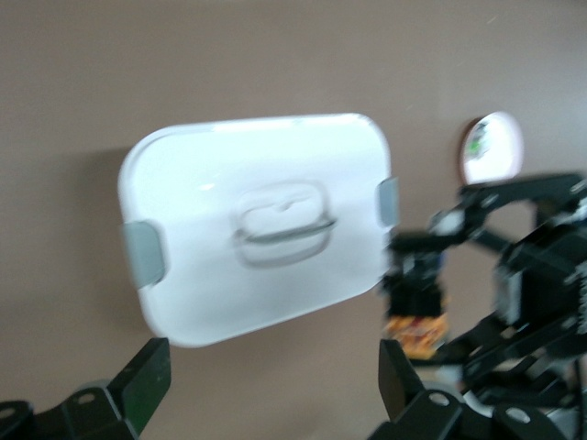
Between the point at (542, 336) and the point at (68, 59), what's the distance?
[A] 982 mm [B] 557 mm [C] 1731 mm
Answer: B
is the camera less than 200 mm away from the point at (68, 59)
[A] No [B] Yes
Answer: A
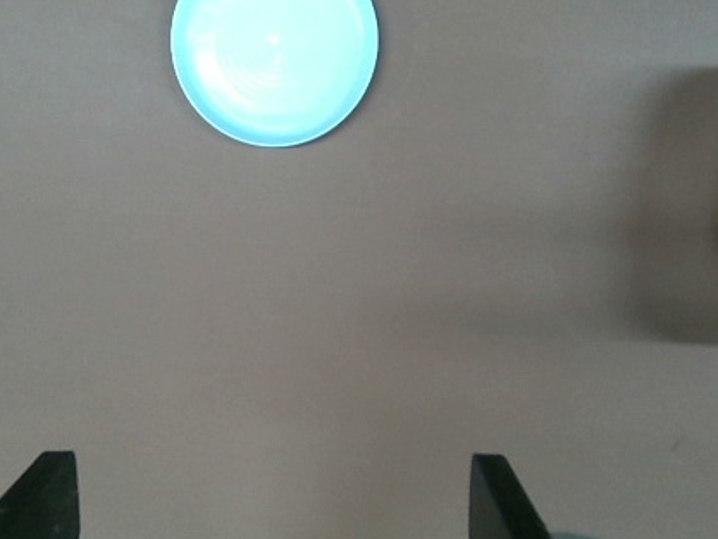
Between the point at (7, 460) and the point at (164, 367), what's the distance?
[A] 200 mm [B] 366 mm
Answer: A
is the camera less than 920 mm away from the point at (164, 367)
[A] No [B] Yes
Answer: B
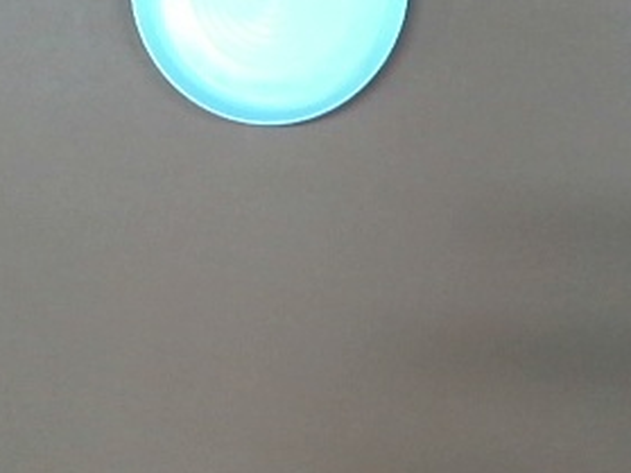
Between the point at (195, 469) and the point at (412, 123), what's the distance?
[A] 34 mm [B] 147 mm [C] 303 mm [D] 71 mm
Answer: C
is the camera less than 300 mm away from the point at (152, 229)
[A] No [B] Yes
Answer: A
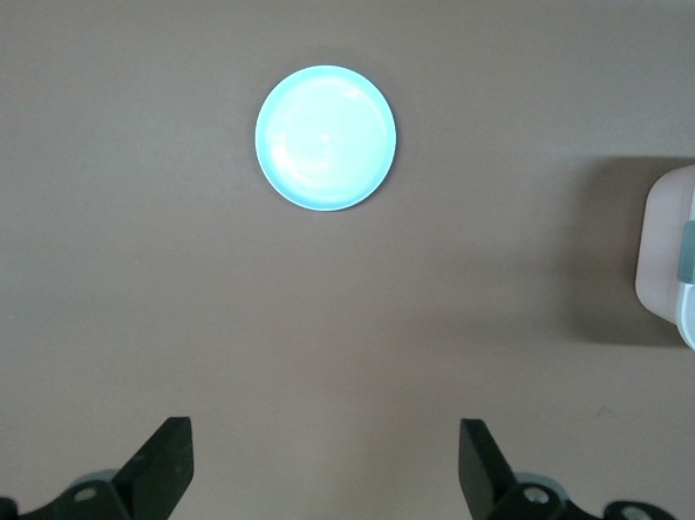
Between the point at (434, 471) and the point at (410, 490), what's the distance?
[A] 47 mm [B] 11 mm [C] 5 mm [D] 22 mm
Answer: A
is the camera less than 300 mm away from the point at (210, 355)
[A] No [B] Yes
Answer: A
